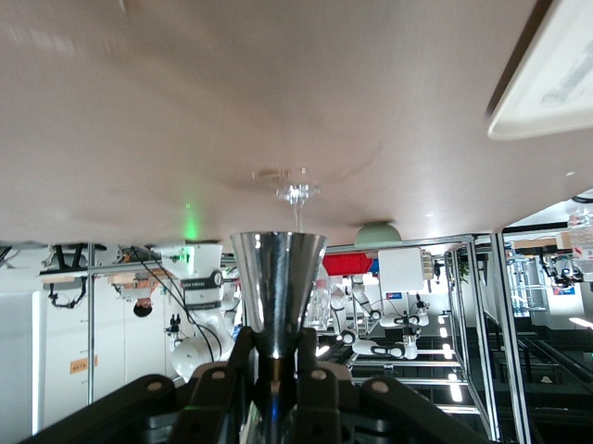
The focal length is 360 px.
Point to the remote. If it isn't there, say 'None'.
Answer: None
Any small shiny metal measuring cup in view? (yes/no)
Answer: Yes
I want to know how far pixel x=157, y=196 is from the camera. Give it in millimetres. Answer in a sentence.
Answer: I'd estimate 494 mm.
